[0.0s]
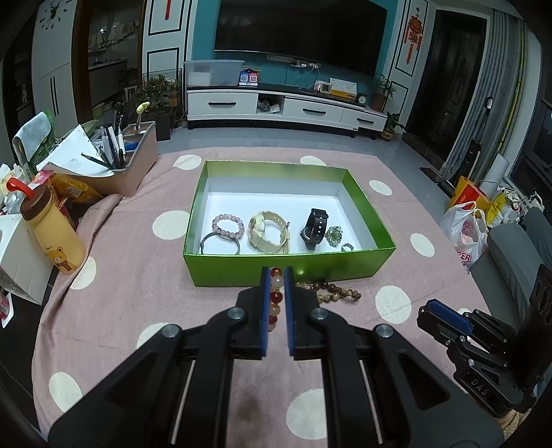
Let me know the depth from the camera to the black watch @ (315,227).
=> 29.7 centimetres
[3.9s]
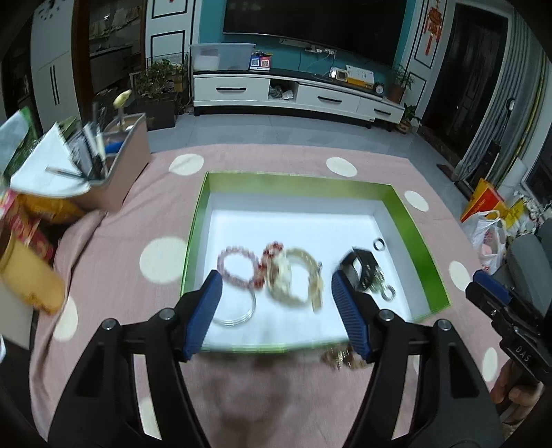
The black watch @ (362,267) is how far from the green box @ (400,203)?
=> 13.9 centimetres
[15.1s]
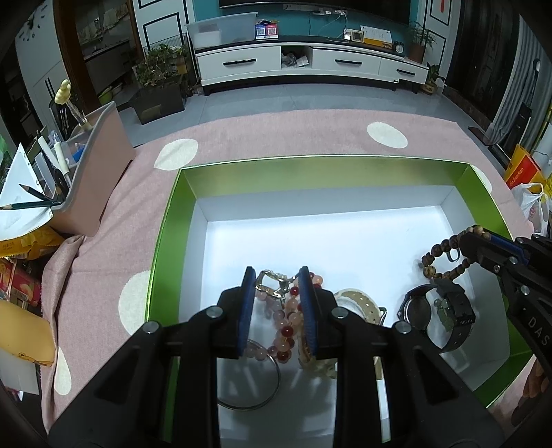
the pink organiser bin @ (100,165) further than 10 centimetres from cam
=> yes
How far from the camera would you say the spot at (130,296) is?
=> 15.9 centimetres
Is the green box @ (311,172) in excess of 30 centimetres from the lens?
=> no
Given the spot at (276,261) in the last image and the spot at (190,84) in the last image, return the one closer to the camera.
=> the spot at (276,261) in the last image
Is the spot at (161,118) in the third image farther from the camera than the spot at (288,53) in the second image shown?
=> no
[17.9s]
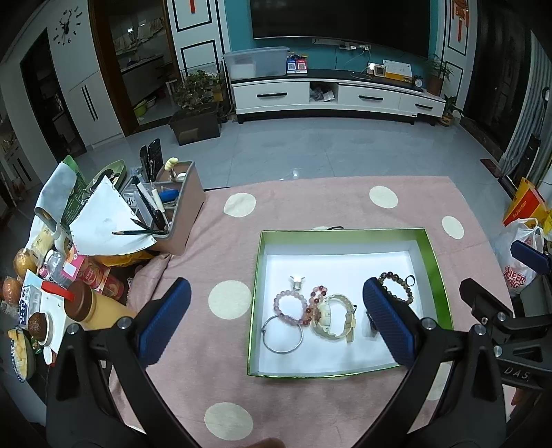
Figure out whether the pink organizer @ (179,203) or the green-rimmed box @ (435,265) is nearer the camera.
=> the green-rimmed box
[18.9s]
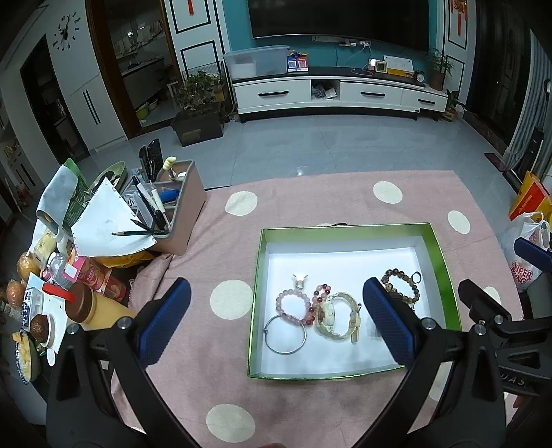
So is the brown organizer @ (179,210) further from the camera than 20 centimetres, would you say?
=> yes
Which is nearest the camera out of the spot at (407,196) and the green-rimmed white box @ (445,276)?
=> the green-rimmed white box @ (445,276)
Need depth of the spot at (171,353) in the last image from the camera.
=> 25.9 centimetres
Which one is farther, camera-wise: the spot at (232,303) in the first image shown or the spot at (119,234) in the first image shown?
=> the spot at (119,234) in the first image shown
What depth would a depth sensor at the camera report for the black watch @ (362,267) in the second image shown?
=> 20.3 centimetres
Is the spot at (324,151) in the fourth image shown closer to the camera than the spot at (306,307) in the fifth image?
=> no
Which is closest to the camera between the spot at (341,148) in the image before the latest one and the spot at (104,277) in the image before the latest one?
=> the spot at (104,277) in the image before the latest one
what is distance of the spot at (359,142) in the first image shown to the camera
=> 201.6 centimetres
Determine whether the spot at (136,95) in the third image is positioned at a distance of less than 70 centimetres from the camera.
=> no
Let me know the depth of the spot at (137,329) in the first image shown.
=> 19.8 centimetres
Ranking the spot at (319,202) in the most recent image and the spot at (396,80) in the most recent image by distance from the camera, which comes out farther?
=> the spot at (396,80) in the most recent image
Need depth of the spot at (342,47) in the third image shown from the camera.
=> 115.4 centimetres
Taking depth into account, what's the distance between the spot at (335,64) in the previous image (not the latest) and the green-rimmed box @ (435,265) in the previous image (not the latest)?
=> 196.4 centimetres
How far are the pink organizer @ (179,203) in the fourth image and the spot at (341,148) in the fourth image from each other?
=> 127.8 centimetres
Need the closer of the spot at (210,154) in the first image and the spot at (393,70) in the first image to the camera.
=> the spot at (210,154) in the first image
